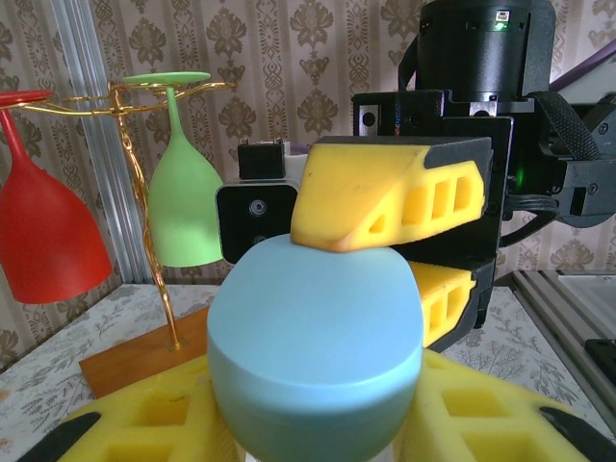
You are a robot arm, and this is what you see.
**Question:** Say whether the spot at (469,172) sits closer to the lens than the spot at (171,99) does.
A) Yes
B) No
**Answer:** A)

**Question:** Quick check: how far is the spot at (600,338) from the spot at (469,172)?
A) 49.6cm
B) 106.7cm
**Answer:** A)

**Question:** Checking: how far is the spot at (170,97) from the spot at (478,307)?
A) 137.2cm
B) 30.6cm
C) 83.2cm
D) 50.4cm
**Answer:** B)

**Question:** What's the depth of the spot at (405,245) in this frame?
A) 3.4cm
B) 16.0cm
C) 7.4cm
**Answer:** B)

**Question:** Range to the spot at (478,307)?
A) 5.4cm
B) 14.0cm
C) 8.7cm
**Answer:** B)

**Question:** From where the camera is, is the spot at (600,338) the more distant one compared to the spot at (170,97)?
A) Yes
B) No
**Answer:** A)

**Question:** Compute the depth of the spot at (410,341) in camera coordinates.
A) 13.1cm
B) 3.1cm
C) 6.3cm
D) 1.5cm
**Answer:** C)

